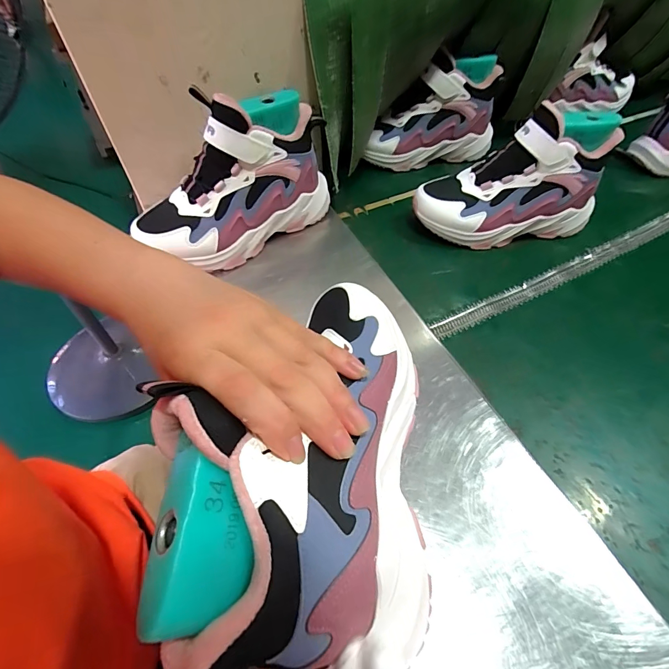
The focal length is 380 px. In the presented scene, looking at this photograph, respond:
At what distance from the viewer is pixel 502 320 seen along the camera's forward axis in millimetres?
424

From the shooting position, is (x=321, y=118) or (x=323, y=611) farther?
(x=321, y=118)

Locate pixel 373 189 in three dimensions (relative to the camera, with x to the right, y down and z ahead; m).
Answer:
(0.064, -0.237, 0.621)

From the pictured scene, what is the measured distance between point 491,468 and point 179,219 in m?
0.382

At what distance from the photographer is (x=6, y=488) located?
208mm

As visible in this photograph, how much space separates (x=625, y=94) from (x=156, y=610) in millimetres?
979

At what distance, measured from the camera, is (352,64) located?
43.7 cm

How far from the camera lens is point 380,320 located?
0.261 metres

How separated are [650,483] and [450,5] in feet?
1.775

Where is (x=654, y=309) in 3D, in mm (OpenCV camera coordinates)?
(360, -28, 429)

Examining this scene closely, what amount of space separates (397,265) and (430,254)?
4.7cm

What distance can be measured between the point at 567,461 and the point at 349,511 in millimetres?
246

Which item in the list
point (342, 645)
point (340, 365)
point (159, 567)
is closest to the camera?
point (159, 567)

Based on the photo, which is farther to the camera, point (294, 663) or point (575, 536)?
point (575, 536)

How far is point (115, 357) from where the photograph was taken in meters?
1.239

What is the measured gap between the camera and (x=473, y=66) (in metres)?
0.547

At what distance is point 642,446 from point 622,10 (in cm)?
68.8

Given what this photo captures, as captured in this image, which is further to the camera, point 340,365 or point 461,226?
point 461,226

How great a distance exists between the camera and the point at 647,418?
1.164ft

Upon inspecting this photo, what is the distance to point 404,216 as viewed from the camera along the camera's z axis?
1.753ft

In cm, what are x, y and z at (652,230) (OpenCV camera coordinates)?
(43.3, -14.2, 51.9)

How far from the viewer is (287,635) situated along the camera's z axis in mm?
158

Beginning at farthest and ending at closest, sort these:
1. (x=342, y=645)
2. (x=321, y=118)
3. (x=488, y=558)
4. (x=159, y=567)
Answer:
(x=321, y=118)
(x=488, y=558)
(x=342, y=645)
(x=159, y=567)
